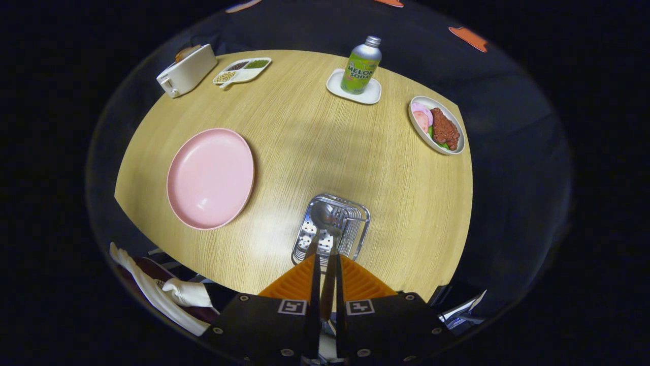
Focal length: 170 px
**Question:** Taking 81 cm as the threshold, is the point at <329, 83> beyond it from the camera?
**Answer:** no

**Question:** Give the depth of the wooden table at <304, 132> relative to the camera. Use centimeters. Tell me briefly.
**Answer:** Somewhere near 32 cm.

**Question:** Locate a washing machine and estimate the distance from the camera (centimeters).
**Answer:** I can't tell, because I don't see any washing machine.

